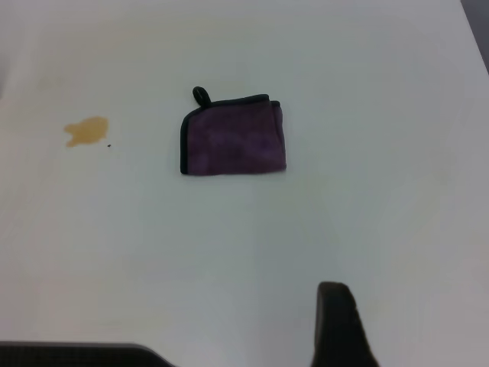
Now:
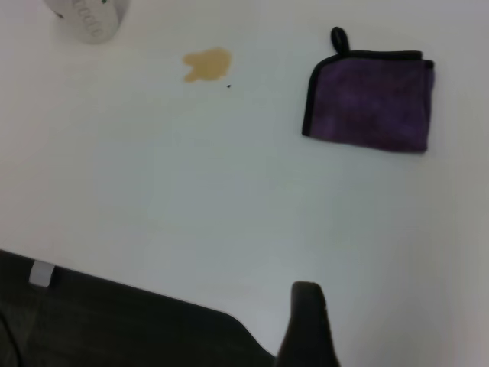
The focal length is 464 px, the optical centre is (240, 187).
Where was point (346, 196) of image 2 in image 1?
[229, 216]
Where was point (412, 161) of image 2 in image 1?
[277, 178]
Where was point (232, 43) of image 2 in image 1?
[108, 111]
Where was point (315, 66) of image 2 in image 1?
[184, 118]
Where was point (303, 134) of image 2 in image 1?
[183, 173]
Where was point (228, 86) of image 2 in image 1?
[109, 146]
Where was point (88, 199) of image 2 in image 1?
out of view
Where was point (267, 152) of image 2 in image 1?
[154, 193]
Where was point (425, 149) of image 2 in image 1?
[285, 167]
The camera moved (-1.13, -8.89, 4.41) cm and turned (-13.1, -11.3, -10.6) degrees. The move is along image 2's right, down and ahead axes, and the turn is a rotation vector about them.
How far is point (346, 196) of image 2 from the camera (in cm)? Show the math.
Match in image 1: (229, 216)
Lens distortion: small
Corrected for the turn = (229, 216) rotated by (13.1, 11.3, 10.6) degrees = (326, 115)
Disparity in y = 115 - 196 = -81 px
Pixels from centre = 115 - 187 = -72 px
Depth = (focal length × move down - pixels from centre × move ahead) / disparity = (464 × (-8.89) - (-72) × 4.41) / (-81) = (-4124.96 - (-317.52)) / (-81) = -3807.44 / (-81) = 47.0 cm
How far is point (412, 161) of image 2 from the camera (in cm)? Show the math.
Match in image 1: (277, 178)
Lens distortion: small
Corrected for the turn = (277, 178) rotated by (13.1, 11.3, 10.6) degrees = (386, 84)
Disparity in y = 84 - 161 = -77 px
Pixels from centre = 84 - 187 = -103 px
Depth = (focal length × move down - pixels from centre × move ahead) / disparity = (464 × (-8.89) - (-103) × 4.41) / (-77) = (-4124.96 - (-454.23)) / (-77) = -3670.73 / (-77) = 47.7 cm
